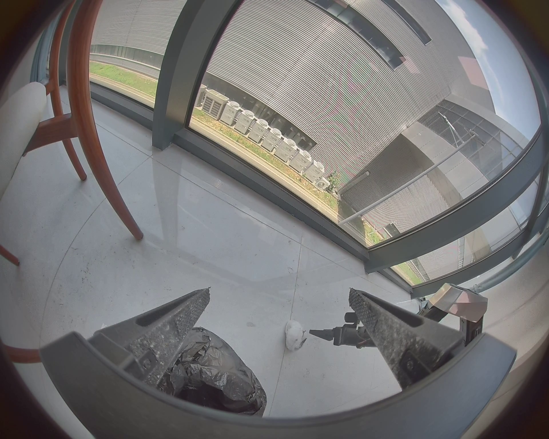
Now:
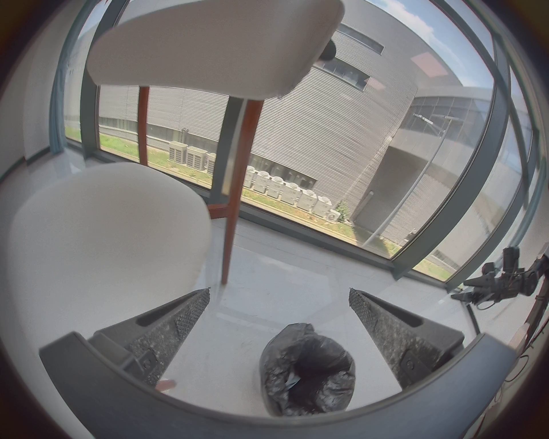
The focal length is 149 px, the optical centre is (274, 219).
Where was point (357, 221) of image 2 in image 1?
[344, 195]
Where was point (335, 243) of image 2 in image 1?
[310, 213]
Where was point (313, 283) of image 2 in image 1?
[264, 259]
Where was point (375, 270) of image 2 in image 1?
[348, 257]
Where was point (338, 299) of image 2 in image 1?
[291, 286]
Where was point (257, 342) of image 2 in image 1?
hidden
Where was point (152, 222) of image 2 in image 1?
out of view
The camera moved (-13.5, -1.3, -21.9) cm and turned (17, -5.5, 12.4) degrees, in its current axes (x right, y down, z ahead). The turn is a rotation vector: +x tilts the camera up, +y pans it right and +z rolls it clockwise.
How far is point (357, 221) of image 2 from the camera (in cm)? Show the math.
Match in image 1: (344, 195)
Lens distortion: too large to triangulate
Depth ≈ 91.4 cm
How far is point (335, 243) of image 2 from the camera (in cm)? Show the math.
Match in image 1: (310, 213)
Lens distortion: small
Without the rotation = (310, 213) rotated by (-17, 5.5, -12.4) degrees = (329, 248)
Disparity in x = 329 - 335 = -6 px, too small to triangulate
Depth ≈ 96.7 cm
